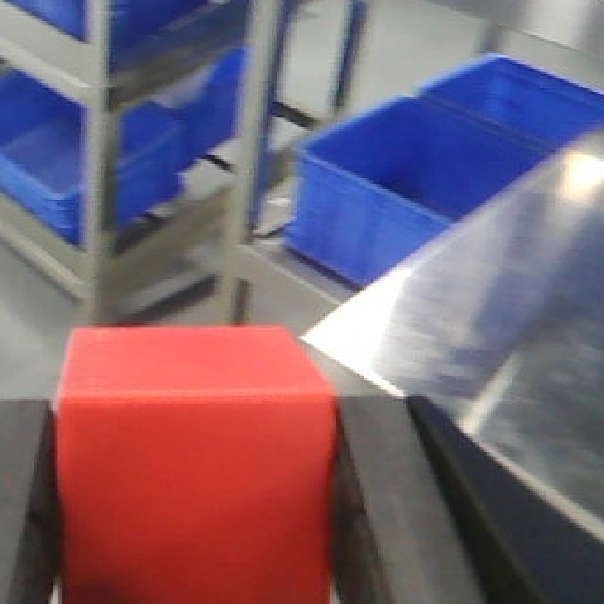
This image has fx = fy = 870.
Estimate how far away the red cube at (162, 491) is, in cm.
10.4
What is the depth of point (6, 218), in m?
1.69
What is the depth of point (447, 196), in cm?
144.2
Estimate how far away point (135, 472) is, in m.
0.10
